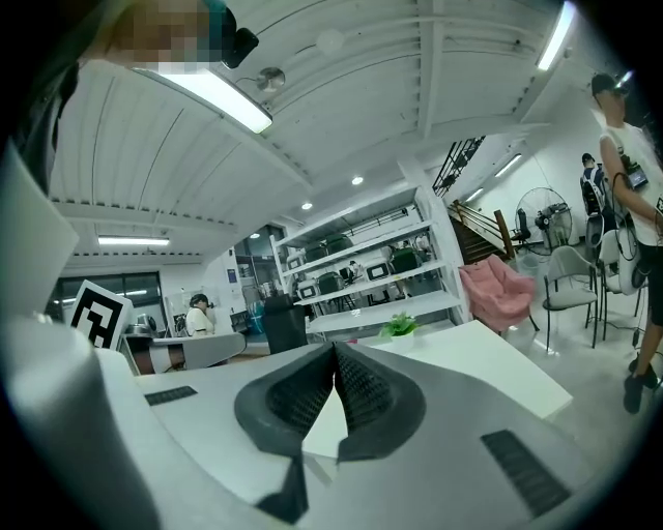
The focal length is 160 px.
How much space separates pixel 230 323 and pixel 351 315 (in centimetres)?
362.1

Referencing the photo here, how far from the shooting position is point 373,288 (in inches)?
133.41

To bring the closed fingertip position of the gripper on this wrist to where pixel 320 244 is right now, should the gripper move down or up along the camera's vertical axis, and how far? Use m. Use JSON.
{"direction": "up", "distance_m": 0.314}

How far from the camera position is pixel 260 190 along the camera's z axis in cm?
235.9

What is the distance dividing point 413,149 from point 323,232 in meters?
1.915

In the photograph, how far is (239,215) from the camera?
2.779 meters

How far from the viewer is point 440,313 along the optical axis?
73.73 inches

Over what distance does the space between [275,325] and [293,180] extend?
2243 millimetres

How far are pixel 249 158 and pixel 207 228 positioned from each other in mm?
1639

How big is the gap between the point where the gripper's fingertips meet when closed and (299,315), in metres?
1.584

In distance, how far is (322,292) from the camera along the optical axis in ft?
6.530

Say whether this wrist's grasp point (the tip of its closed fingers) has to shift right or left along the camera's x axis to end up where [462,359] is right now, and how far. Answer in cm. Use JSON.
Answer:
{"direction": "right", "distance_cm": 47.2}

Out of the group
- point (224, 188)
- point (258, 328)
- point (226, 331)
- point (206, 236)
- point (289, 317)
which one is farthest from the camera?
point (258, 328)

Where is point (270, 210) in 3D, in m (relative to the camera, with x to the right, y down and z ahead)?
(-1.210, -1.050, 2.813)

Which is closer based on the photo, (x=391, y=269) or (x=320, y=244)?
(x=391, y=269)

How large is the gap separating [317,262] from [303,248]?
84.5 centimetres

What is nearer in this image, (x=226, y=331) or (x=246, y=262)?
(x=226, y=331)

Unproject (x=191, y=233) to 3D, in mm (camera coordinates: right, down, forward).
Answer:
(-2881, -639, 2488)

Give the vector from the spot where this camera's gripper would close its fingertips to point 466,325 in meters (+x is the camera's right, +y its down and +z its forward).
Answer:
(0.673, 0.251, 0.507)

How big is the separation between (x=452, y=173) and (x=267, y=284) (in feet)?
28.712

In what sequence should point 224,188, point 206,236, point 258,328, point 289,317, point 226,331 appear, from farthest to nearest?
point 258,328
point 226,331
point 206,236
point 224,188
point 289,317

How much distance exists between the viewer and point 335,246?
6.159 feet

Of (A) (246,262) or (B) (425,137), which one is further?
(A) (246,262)

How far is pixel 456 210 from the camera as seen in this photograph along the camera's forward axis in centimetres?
516.1

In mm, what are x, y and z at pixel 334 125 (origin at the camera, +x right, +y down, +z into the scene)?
(7, -1764, 1594)

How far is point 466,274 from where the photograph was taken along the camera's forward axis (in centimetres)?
152.7

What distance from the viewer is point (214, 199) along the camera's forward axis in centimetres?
205.7
